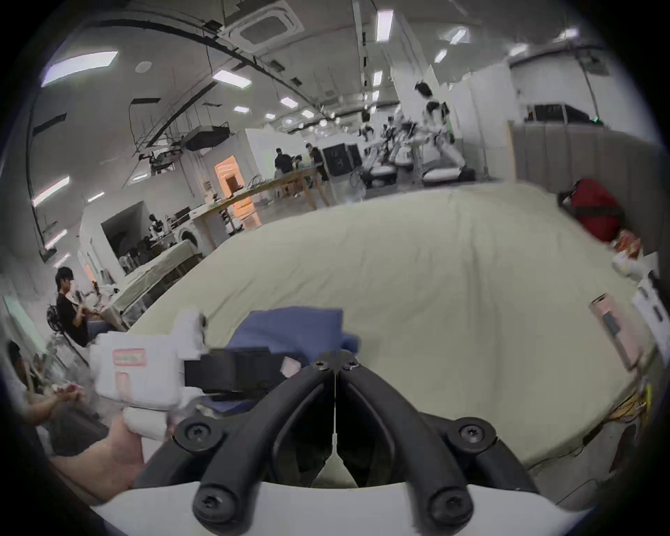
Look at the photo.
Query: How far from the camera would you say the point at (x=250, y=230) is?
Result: 131.1 cm
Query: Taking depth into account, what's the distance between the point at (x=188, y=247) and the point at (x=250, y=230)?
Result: 107.6 cm
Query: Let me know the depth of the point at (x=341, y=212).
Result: 96.7 cm
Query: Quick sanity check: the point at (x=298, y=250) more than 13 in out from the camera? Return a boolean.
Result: true
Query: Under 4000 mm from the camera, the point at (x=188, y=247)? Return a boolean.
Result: true
